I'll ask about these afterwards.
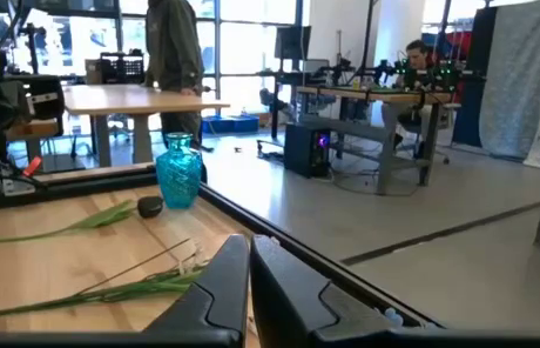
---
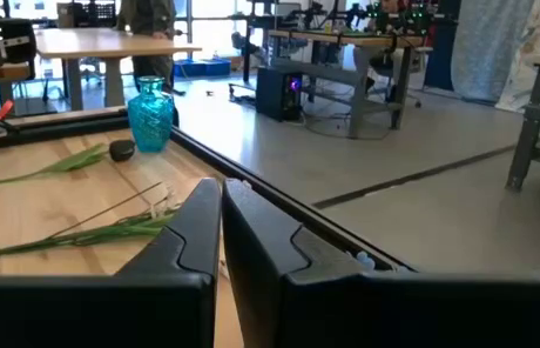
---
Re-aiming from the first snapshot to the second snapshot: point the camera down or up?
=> Down.
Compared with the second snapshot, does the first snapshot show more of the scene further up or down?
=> Up.
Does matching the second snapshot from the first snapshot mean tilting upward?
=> No.
